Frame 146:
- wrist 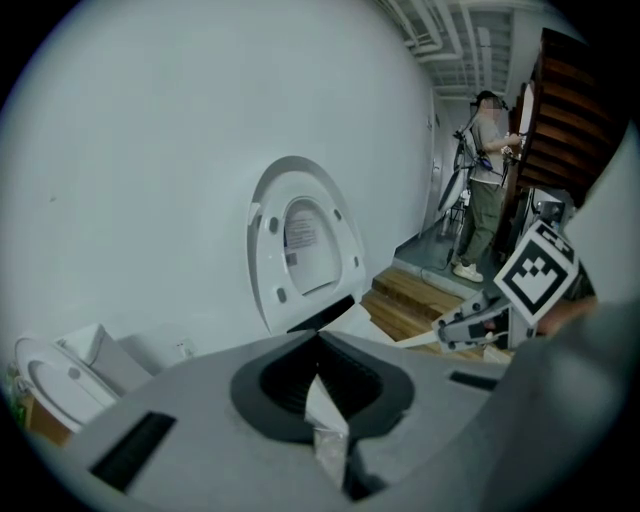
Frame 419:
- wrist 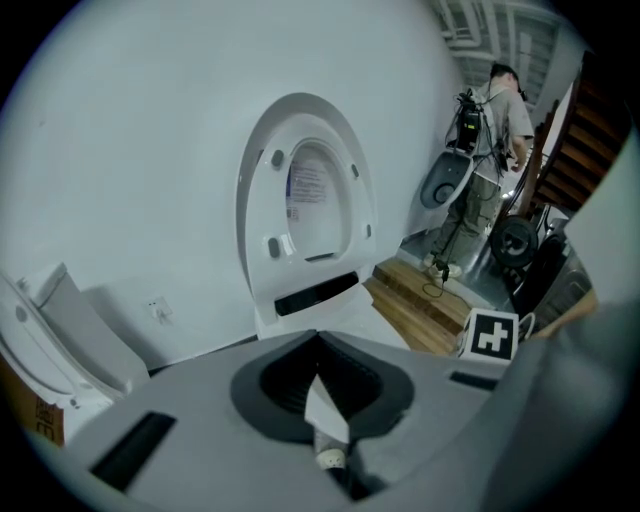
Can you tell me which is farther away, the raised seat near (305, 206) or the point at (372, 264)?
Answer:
The point at (372, 264).
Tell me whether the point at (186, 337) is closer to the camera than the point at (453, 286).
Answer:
Yes.
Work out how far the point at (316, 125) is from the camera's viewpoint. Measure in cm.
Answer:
31.0 cm.
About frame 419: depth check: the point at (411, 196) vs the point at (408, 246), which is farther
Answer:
The point at (408, 246).
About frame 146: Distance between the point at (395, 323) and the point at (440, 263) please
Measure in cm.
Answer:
89.6 cm.
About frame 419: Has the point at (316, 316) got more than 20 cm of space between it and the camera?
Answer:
Yes.
